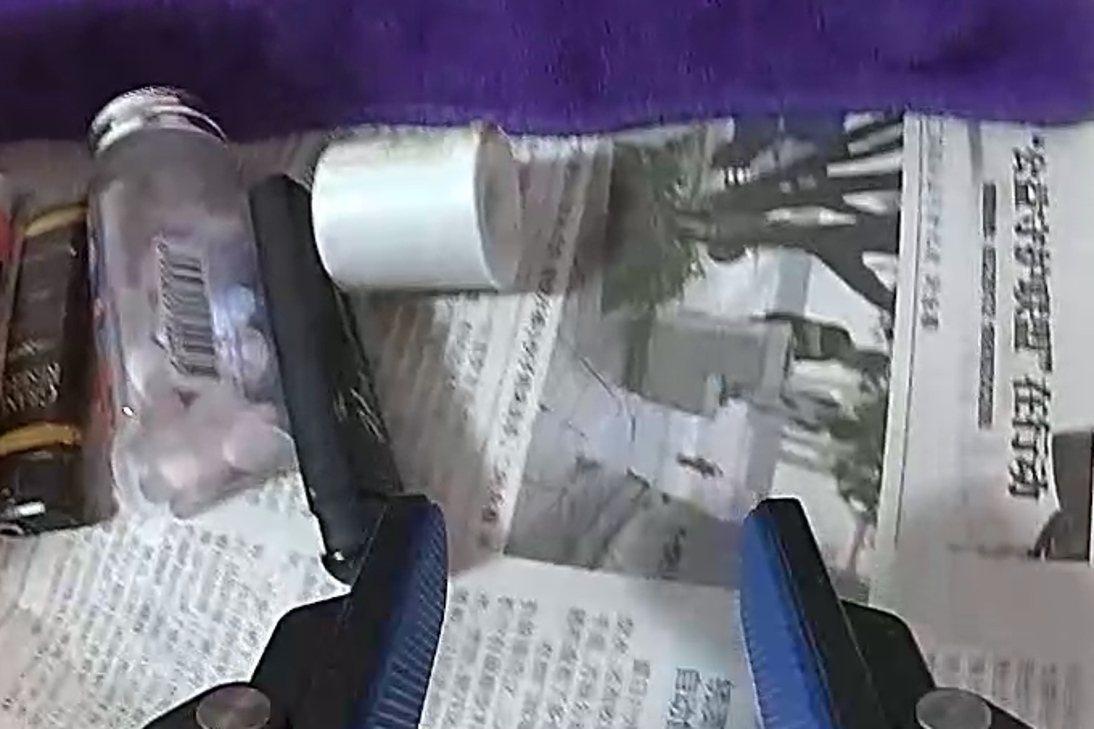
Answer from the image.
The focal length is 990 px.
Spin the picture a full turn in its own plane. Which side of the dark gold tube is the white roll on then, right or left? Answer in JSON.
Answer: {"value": "right"}
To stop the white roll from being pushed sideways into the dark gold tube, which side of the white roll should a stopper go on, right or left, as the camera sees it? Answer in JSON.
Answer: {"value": "left"}
